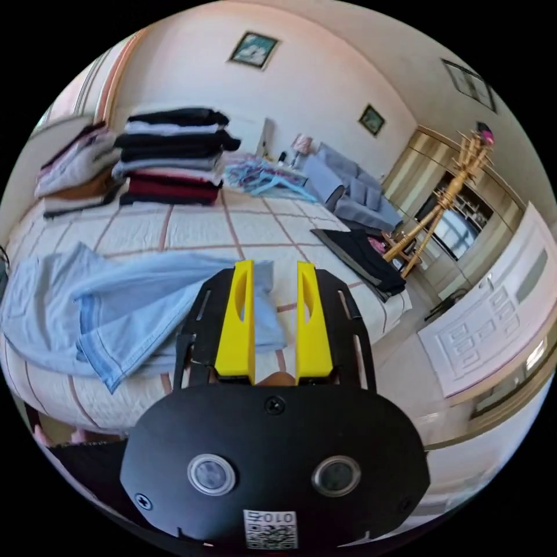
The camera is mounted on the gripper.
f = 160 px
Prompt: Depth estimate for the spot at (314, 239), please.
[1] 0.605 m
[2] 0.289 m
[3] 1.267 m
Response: [1] 0.605 m

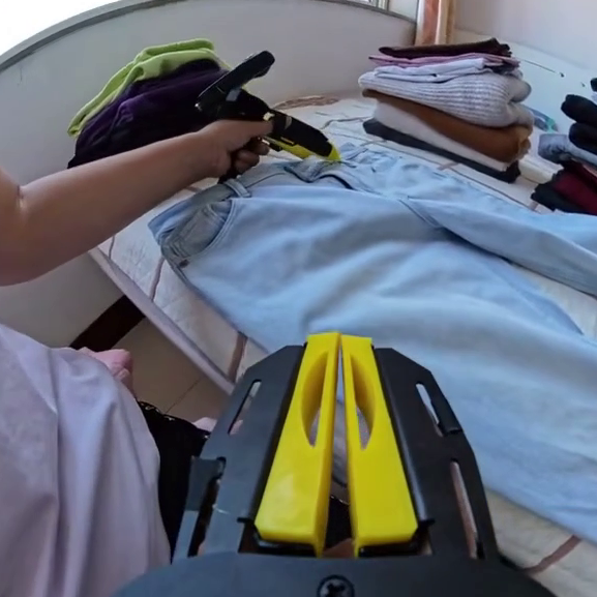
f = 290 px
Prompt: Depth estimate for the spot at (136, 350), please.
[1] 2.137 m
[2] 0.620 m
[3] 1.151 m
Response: [3] 1.151 m

